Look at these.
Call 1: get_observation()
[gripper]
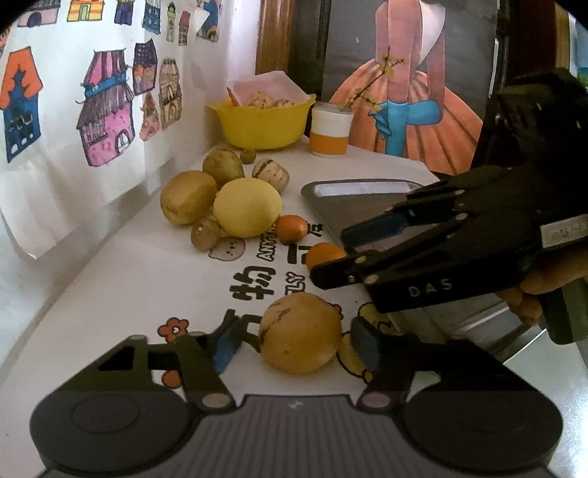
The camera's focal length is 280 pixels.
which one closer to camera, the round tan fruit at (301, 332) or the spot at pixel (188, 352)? the spot at pixel (188, 352)
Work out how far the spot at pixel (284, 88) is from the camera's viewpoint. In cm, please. about 48.5 cm
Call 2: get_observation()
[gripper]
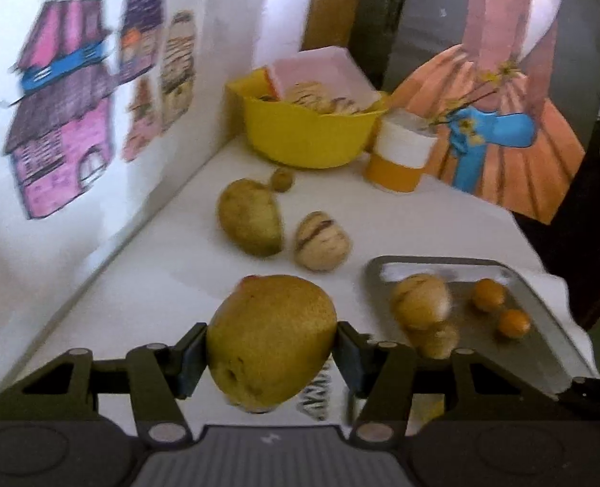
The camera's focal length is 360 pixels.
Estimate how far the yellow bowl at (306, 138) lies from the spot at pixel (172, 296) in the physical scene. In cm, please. about 25.6 cm
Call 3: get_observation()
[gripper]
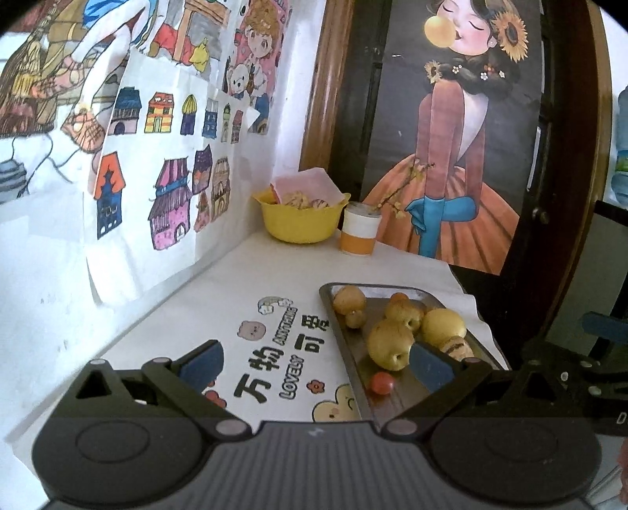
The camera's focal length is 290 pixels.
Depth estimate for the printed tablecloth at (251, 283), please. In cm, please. about 45.2 cm
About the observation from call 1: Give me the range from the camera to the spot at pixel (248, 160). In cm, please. about 43.8 cm
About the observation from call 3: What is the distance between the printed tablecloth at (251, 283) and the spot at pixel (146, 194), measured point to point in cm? about 22.4 cm
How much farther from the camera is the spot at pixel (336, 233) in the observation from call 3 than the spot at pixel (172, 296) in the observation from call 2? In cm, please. 52.5 cm
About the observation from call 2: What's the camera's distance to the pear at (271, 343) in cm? about 12.2 cm
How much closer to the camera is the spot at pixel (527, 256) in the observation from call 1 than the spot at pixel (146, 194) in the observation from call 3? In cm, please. 18.9 cm
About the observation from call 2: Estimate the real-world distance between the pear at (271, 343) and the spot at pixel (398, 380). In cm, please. about 5.3 cm
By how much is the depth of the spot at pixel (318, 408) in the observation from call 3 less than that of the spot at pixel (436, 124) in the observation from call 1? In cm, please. 51.4 cm
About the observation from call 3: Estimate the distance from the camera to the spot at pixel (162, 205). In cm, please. about 30.2 cm
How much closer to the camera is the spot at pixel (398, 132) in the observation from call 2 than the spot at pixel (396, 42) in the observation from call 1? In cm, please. 18.6 cm
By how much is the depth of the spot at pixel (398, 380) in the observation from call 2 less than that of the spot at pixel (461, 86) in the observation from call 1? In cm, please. 58.2 cm
